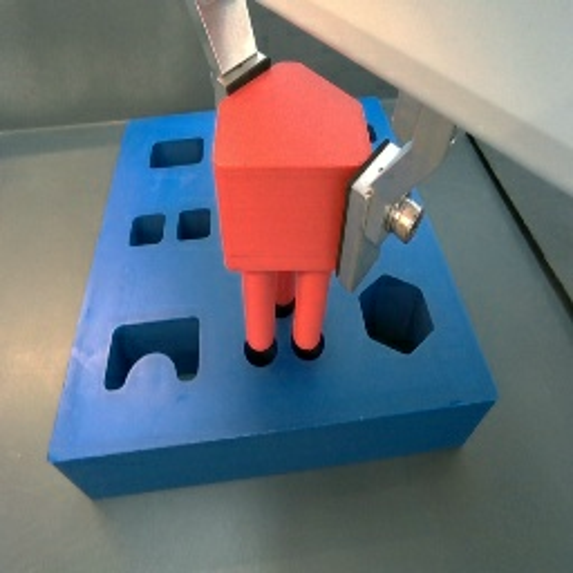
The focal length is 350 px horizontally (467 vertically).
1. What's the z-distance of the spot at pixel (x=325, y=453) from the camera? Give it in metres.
Depth: 0.20 metres.
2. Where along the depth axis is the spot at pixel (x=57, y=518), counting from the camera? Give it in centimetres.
The spot at pixel (x=57, y=518) sits about 20 centimetres away.
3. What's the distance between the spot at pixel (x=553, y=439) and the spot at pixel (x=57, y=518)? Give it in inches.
~12 inches
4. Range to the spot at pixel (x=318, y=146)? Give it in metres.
Depth: 0.12 metres.
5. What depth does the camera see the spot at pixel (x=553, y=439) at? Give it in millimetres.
Close to 219 millimetres.
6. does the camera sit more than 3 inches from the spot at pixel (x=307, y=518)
yes
